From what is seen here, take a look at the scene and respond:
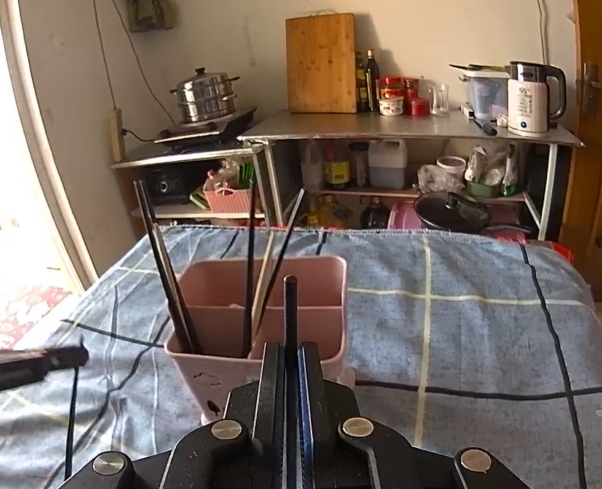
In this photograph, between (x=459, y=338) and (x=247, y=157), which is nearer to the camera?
(x=459, y=338)

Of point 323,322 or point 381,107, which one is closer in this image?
point 323,322

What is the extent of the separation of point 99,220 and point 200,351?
1.424m

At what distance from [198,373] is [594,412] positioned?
38.3 centimetres

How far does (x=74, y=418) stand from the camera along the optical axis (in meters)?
0.346

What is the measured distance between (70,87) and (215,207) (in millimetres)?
814

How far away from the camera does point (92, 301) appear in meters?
0.554

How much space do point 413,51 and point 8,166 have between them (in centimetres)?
318.6

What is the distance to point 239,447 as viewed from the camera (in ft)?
0.239

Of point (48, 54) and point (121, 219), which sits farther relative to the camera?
point (121, 219)

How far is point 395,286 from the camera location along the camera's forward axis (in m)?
0.497

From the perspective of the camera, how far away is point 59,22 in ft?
3.620

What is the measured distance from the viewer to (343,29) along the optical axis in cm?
138.4

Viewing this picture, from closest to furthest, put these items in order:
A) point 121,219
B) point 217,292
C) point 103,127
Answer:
1. point 217,292
2. point 103,127
3. point 121,219

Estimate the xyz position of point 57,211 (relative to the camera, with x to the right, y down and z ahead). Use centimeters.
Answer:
(-102.1, -14.8, 135.2)

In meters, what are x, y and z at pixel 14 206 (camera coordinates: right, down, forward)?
(-2.713, -0.391, 2.832)

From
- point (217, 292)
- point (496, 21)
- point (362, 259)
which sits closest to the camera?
point (217, 292)

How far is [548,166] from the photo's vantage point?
105.6cm

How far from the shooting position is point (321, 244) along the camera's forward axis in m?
0.606

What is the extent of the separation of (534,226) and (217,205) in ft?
4.081

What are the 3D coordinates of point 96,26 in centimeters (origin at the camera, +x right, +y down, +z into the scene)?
(-87.8, -97.0, 127.6)

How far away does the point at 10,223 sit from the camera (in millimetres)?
3008

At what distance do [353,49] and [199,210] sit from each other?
0.935 m
